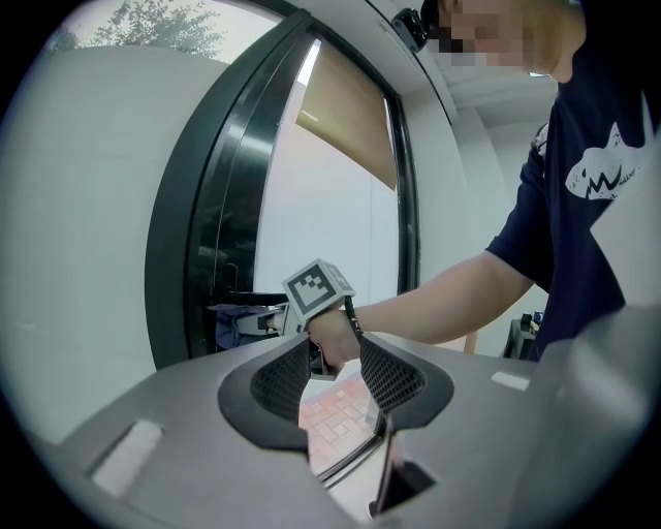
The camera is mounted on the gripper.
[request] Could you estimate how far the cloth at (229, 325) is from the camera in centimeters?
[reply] 21.9
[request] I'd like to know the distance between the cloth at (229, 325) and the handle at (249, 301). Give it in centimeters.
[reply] 5.4
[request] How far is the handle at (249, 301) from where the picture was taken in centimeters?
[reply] 23.9
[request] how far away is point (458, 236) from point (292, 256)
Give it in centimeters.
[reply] 82.7
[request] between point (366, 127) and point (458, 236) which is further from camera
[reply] point (458, 236)
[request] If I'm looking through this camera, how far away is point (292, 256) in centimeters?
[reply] 37.6
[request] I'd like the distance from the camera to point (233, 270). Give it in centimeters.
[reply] 26.4
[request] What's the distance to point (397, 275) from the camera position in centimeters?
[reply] 75.4
